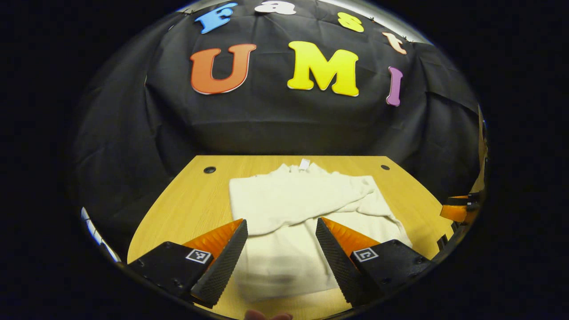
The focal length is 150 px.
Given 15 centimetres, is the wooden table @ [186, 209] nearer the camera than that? no
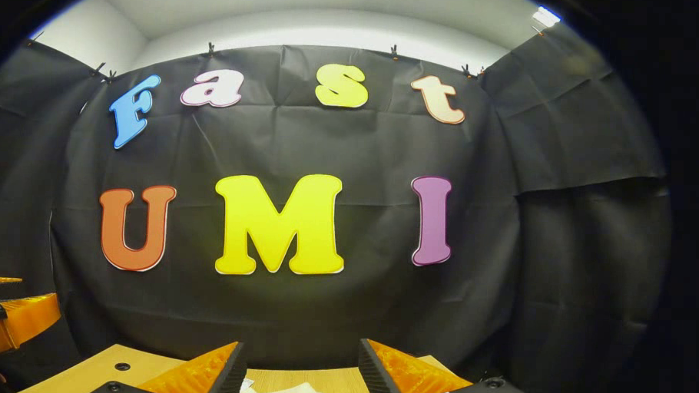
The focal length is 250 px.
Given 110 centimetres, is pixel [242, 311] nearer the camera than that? yes
